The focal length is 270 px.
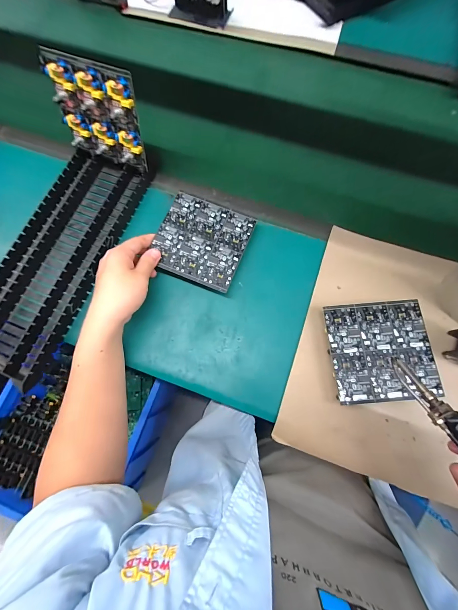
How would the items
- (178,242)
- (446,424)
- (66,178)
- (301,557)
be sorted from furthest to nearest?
(66,178), (178,242), (446,424), (301,557)

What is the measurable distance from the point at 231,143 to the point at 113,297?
0.423m

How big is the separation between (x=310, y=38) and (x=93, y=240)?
630 millimetres

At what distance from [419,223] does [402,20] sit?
497mm

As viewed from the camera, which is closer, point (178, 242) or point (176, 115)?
point (178, 242)

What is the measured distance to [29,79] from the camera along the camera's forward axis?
659 millimetres

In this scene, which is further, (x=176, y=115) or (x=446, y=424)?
(x=176, y=115)

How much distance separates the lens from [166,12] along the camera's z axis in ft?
2.025

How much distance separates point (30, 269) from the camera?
43.4cm

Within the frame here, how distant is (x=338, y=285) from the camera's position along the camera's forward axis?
43.5 cm

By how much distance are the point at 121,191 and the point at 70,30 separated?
41.4 cm

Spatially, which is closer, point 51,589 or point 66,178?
point 51,589

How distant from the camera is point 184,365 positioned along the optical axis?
40.8 centimetres

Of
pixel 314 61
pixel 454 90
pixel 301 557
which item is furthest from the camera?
pixel 314 61

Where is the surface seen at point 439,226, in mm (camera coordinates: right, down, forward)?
(357, -134, 458)

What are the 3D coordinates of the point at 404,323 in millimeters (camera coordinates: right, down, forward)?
(253, 27, 389)

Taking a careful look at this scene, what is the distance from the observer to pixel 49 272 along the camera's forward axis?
18.05 inches

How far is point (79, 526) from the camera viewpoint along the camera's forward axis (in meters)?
0.230

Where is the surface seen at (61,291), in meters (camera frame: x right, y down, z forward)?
(-0.264, -0.022, 0.425)

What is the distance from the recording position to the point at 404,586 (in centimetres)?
24.8

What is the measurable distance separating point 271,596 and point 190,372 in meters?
0.258

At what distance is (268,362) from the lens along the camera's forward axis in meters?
0.404

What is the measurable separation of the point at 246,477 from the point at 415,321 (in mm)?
313
